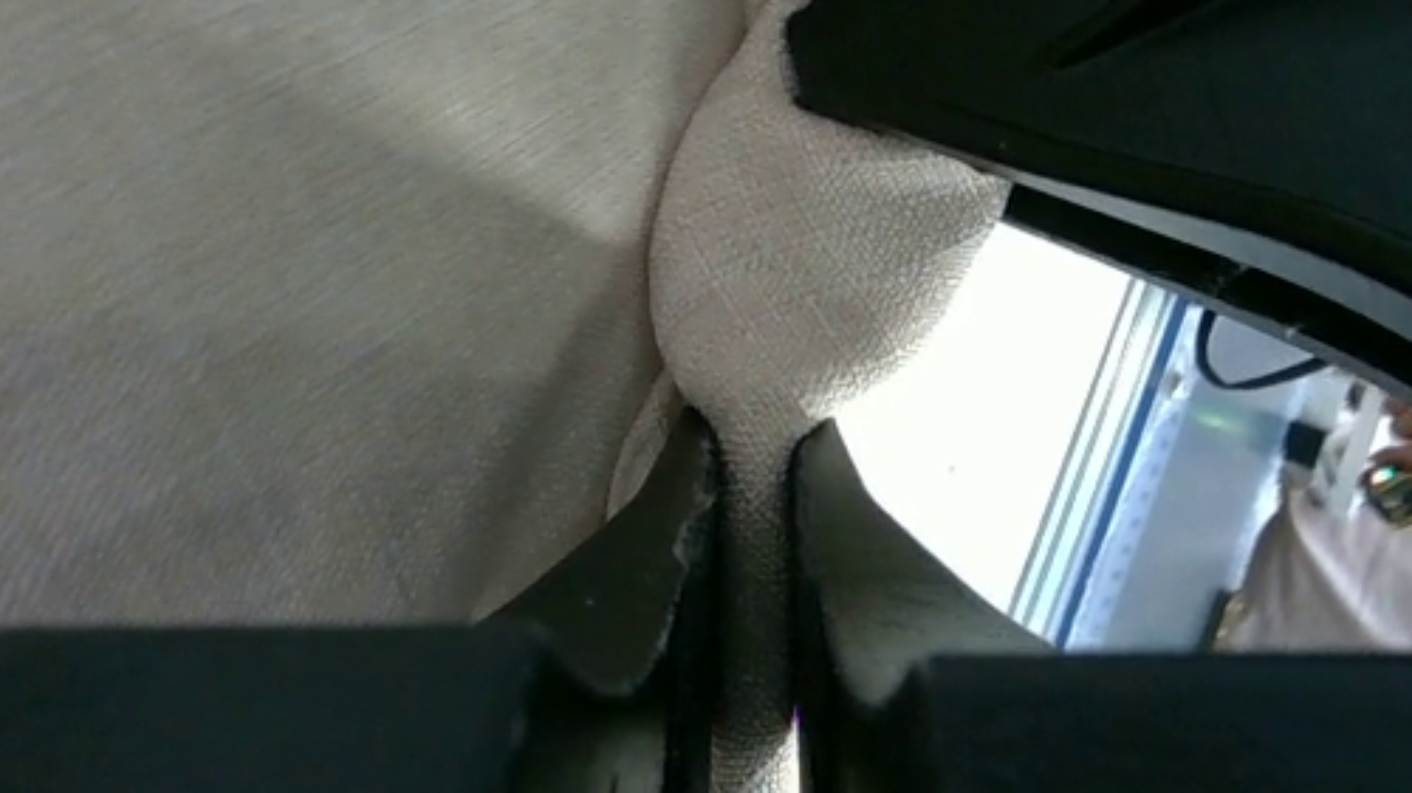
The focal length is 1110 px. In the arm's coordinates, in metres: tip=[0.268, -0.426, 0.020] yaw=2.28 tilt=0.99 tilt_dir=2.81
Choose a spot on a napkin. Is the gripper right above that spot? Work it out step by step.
Napkin: pixel (792, 252)
Going straight down, the gripper lands at: (683, 381)
Error right in the picture ≈ -0.002 m
Error up in the picture ≈ 0.025 m
Picture right, in the arm's axes = (cos(yaw), sin(yaw)) = (cos(2.28), sin(2.28)) = (-0.651, 0.759)
Picture up, in the arm's axes = (-sin(yaw), cos(yaw)) = (-0.759, -0.651)
Move = error right × picture right + error up × picture up = -0.002 × (-0.651, 0.759) + 0.025 × (-0.759, -0.651) = (-0.018, -0.018) m
Goal = tip + move = (0.268, -0.426) + (-0.018, -0.018) = (0.250, -0.444) m
Distance to move = √((-0.018)² + (-0.018)²) = 0.025 m
Lined up (within 0.02 m)? 0.025 ≥ 0.02, so no
